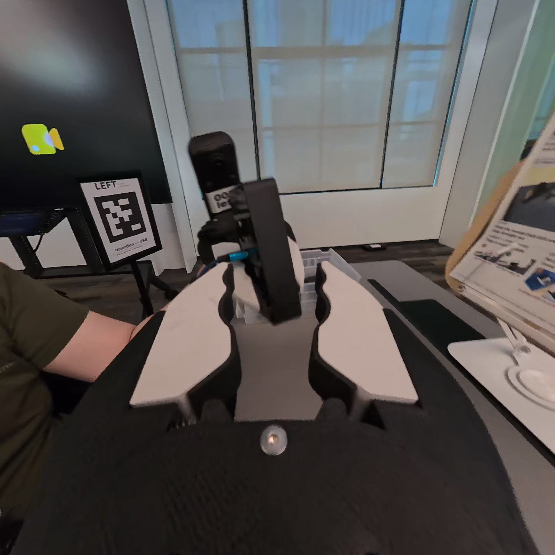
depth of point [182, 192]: 2698 millimeters
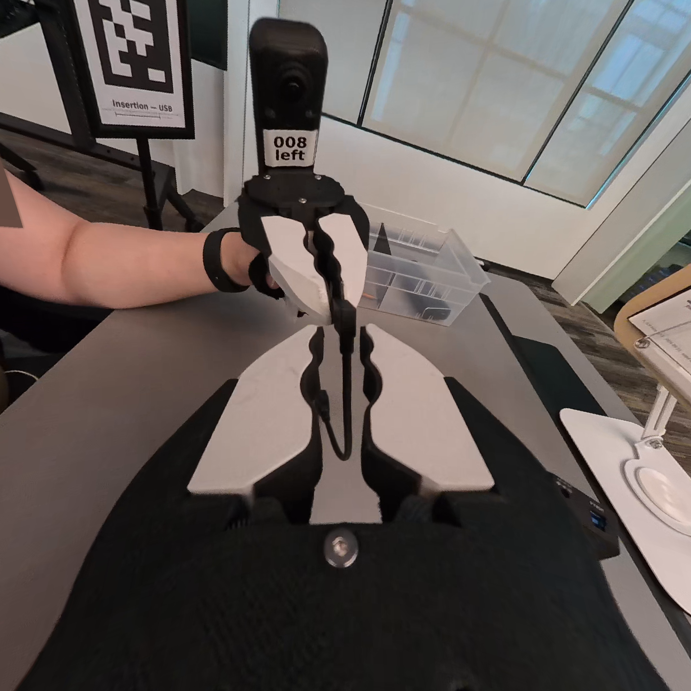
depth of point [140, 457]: 234 millimeters
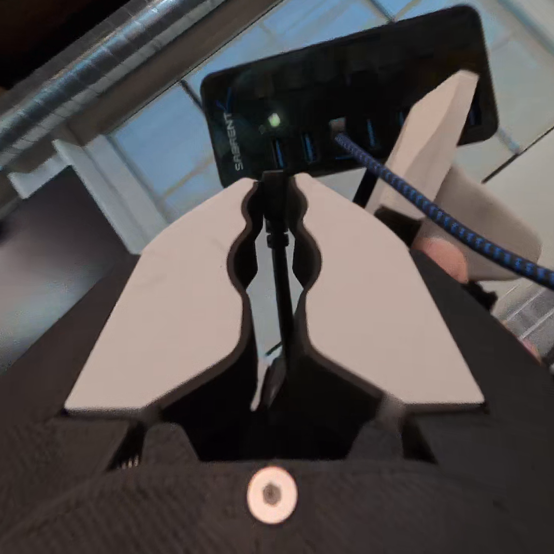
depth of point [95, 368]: 73 millimeters
